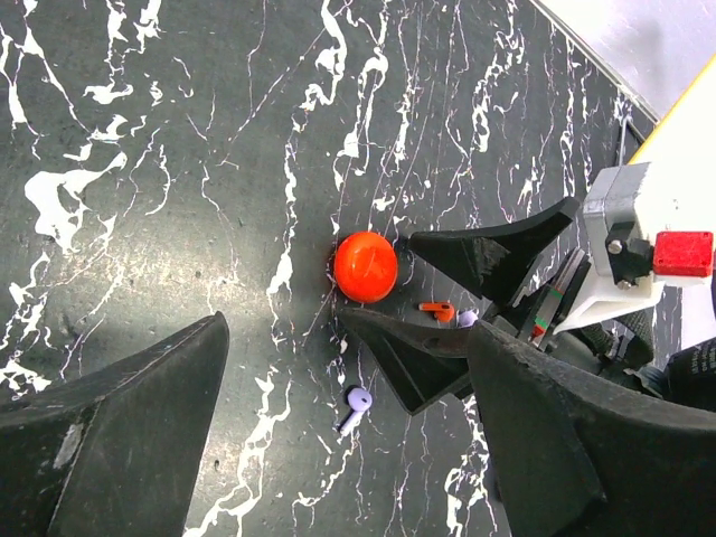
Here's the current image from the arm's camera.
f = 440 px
How far back from the lens is the surface at 220,37 (inches)? Tell me briefly.
Answer:
Close to 10.4 inches.
How far back from the lens is the surface at 430,172 (inches)? Tell me briefly.
Answer:
Close to 14.4 inches.
How far back from the lens is the surface at 105,333 (inches)? Tell me briefly.
Answer:
Close to 8.6 inches.
How far back from the lens is the surface at 363,45 (inches)? Tell me briefly.
Answer:
Close to 13.0 inches.
